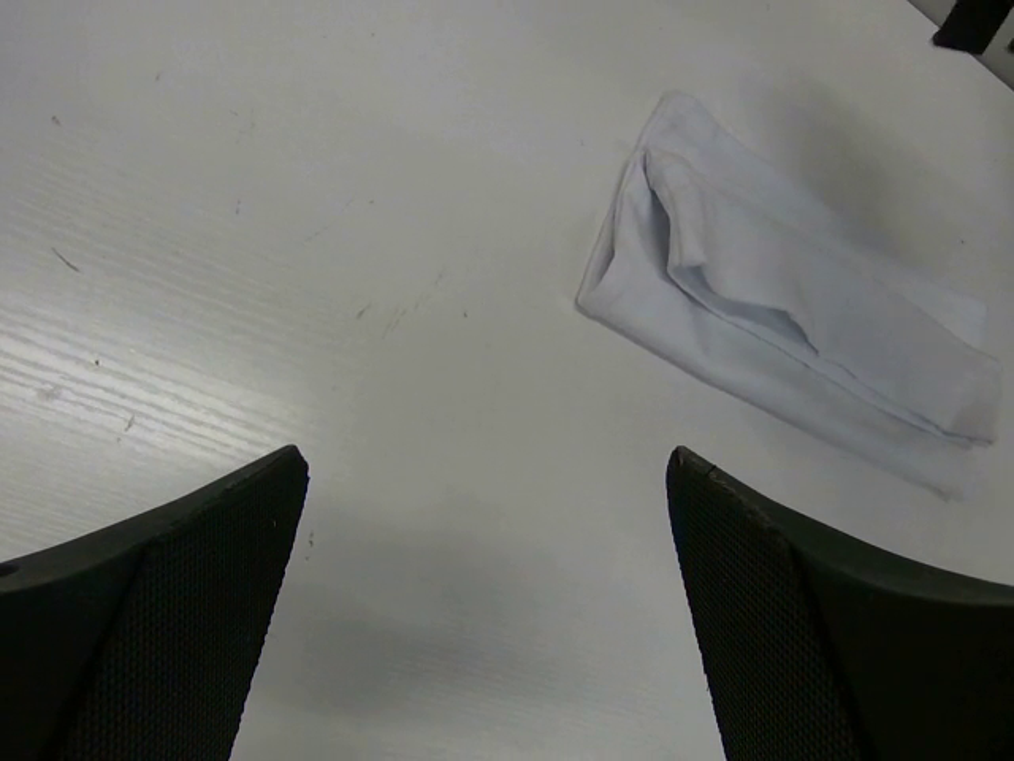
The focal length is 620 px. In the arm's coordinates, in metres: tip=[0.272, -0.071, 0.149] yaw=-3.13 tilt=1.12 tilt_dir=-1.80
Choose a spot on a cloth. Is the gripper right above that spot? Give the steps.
Cloth: pixel (723, 268)
Going straight down, the gripper lands at: (357, 476)
Gap right in the image ≈ 0.191 m
Gap up in the image ≈ 0.117 m
Image right, in the arm's axes = (cos(yaw), sin(yaw)) = (cos(-3.13), sin(-3.13)) = (-1.000, -0.012)
Image up, in the arm's axes = (-sin(yaw), cos(yaw)) = (0.012, -1.000)
Move = gap right × image right + gap up × image up = 0.191 × (-1.000, -0.012) + 0.117 × (0.012, -1.000) = (-0.190, -0.119) m
New position = tip + move = (0.272, -0.071) + (-0.190, -0.119) = (0.082, -0.190) m
Distance to move = √((-0.190)² + (-0.119)²) = 0.224 m
Lined up (within 0.02 m)? 0.224 ≥ 0.02, so no
